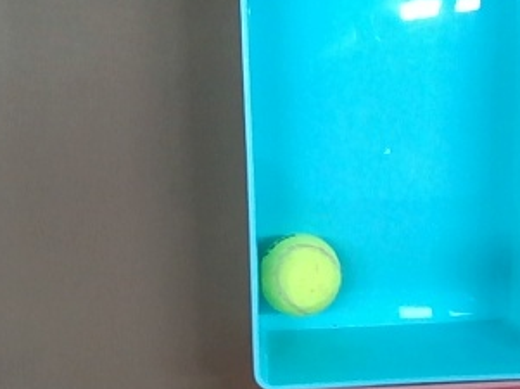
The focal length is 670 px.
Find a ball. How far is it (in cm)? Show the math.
Pixel: (301, 275)
Endpoints: (302, 234), (302, 315)
Size in the image = 315 - 234 = 81 px
True size ≈ 6.4 cm
Distance from the camera = focal length * true size / size in the image = 670 * 6.4 / 81 = 52.9 cm
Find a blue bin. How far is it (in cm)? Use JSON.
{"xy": [425, 106], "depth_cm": 55.8}
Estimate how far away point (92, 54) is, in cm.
55.1
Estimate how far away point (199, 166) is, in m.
0.57
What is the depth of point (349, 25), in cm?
54.8
